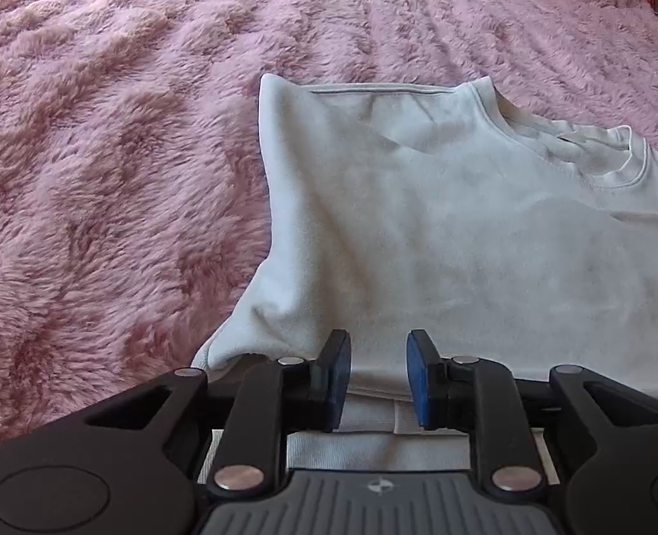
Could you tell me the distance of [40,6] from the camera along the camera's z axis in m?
0.380

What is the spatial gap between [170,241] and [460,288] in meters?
0.146

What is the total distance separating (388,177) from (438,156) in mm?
55

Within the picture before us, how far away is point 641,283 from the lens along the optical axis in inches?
10.63

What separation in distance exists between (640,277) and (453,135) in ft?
0.577

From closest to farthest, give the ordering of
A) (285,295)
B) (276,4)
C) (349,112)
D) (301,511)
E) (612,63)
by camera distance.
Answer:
1. (301,511)
2. (285,295)
3. (349,112)
4. (276,4)
5. (612,63)

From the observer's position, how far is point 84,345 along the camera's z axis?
0.572ft

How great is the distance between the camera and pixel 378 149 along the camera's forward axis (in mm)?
307

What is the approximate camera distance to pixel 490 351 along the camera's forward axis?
21.3 centimetres

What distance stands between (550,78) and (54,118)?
0.545 meters

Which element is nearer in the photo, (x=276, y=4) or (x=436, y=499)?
(x=436, y=499)

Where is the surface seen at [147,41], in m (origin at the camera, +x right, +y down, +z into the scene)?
(-0.163, -0.191, 0.359)

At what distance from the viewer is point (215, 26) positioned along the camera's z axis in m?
0.406

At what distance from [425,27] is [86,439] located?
0.599 metres

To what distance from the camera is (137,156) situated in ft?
0.829

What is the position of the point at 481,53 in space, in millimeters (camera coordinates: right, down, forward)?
(186, -265, 525)

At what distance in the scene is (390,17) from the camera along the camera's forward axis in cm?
53.7

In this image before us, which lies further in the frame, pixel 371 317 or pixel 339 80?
pixel 339 80

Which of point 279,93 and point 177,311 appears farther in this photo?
point 279,93

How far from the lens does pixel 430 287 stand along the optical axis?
0.234 m

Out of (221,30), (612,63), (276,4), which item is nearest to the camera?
(221,30)

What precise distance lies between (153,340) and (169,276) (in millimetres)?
34

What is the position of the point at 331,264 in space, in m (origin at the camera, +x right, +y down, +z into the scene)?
(0.001, -0.001, 0.215)
